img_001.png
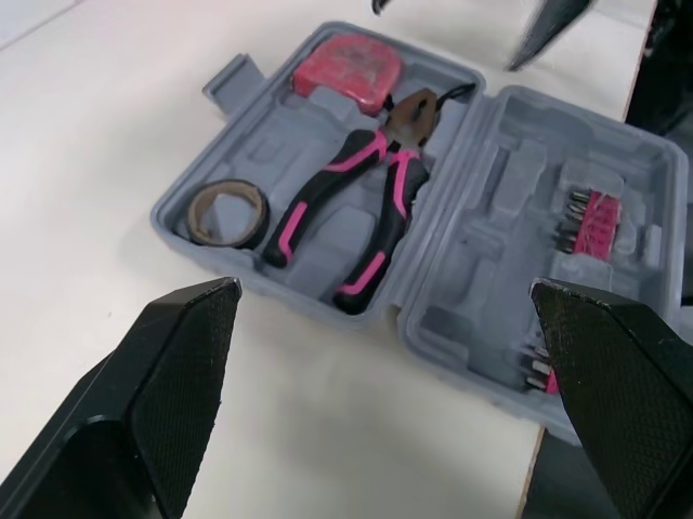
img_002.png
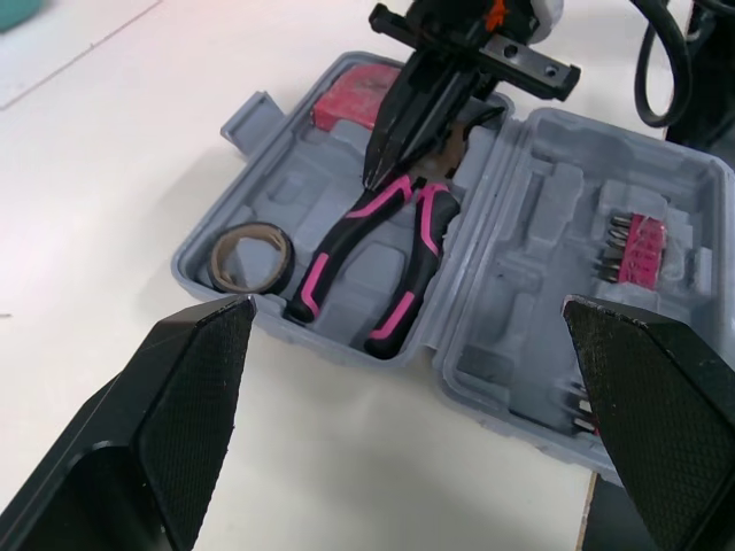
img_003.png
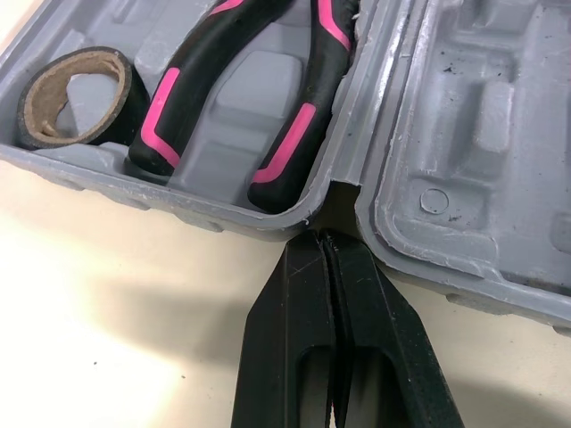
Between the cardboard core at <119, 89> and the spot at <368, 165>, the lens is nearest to the spot at <368, 165>.
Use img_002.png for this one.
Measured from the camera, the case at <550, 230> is 233 millimetres away.
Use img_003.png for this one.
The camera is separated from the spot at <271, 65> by 122 millimetres.
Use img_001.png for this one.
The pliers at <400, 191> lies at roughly 226 millimetres from the camera.
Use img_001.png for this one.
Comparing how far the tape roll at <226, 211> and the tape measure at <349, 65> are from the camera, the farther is the tape measure.
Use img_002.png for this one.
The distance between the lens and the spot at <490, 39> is 202 millimetres.
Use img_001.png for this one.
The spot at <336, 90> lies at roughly 263 millimetres from the camera.
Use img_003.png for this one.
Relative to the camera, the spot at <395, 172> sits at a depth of 86 millimetres.
